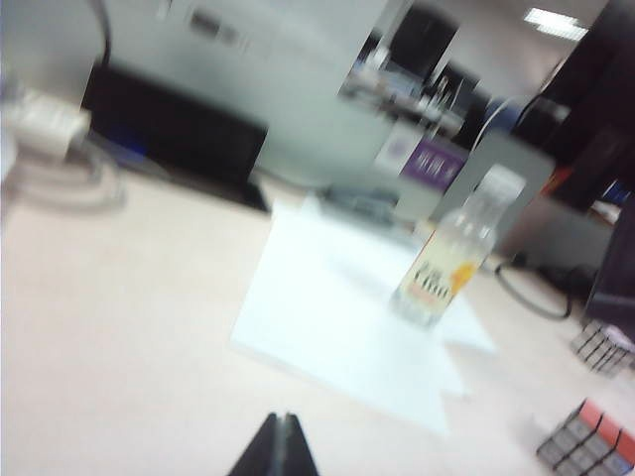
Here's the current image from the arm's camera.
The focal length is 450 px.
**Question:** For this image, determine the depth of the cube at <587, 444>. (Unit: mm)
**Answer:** approximately 407 mm

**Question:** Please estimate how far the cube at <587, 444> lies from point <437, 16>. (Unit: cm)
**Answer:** approximately 553.5 cm

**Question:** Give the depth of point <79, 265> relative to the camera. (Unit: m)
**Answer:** approximately 0.352 m

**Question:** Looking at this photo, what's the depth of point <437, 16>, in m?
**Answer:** approximately 5.123 m

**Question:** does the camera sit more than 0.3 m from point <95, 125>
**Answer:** yes

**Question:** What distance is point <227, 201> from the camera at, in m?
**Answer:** approximately 0.575 m

